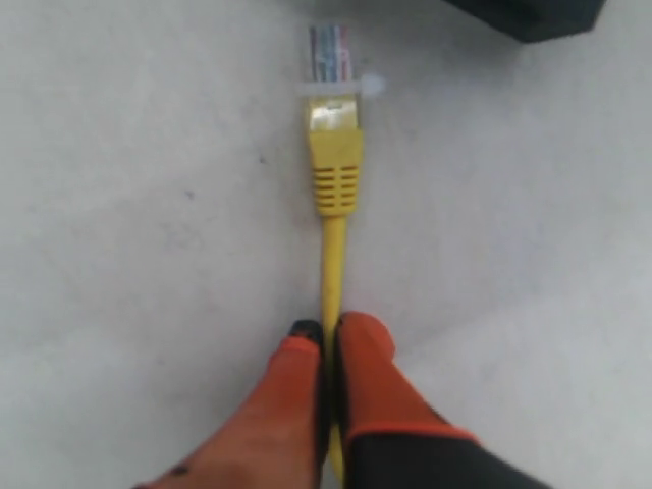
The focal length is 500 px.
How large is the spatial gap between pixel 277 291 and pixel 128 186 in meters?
0.04

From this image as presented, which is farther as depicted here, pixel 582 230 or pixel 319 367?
pixel 582 230

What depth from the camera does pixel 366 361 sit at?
9.4 centimetres

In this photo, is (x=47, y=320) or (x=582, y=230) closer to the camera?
(x=47, y=320)

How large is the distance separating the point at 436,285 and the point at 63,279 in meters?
0.09

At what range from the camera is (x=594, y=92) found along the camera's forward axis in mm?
134

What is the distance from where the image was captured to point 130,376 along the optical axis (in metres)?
0.12

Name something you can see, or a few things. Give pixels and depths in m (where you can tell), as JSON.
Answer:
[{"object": "yellow cable", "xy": [334, 173]}, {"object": "black box", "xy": [531, 15]}, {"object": "pale table", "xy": [133, 152], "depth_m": 0.113}, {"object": "clear plug", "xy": [332, 52]}]

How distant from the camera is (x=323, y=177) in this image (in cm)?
10.8

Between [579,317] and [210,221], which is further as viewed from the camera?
[579,317]

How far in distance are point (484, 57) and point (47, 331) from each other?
4.86 inches

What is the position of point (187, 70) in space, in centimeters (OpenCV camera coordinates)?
(-3.0, -3.4, 11.2)

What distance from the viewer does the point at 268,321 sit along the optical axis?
12.8 cm

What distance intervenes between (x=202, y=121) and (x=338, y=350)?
0.194ft

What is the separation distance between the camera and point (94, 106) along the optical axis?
11.0 centimetres

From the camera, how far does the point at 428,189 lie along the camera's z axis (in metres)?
0.13

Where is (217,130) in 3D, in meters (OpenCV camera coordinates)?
(-0.025, -0.021, 0.116)

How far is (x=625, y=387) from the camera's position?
0.16 m
